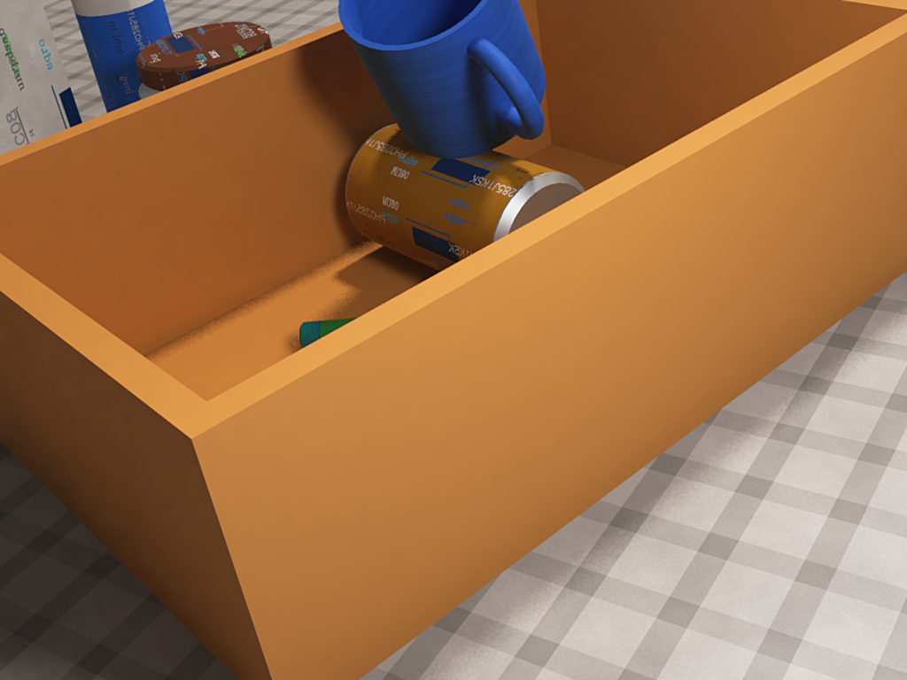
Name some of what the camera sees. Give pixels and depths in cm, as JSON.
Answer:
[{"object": "mug", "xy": [451, 70], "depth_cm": 52.2}]

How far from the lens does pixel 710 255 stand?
17.64 inches

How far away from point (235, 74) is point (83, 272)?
0.391 ft

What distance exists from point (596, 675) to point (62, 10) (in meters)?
1.022

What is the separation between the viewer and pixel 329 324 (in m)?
0.558

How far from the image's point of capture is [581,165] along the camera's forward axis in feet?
2.297

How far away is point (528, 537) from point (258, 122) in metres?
0.270

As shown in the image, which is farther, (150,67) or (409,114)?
(150,67)

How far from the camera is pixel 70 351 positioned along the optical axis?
1.227 ft

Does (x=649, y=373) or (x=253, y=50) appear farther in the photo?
(x=253, y=50)

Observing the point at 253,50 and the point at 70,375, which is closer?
the point at 70,375

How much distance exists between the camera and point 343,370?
1.132 feet

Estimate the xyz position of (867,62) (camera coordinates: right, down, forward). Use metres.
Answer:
(0.167, -0.112, 0.475)

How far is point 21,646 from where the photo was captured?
0.432 metres

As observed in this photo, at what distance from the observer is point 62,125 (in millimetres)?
672

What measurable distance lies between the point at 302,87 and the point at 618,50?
0.585 feet

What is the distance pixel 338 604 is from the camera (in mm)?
377

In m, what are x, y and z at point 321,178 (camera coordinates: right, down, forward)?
(-0.070, -0.086, 0.625)
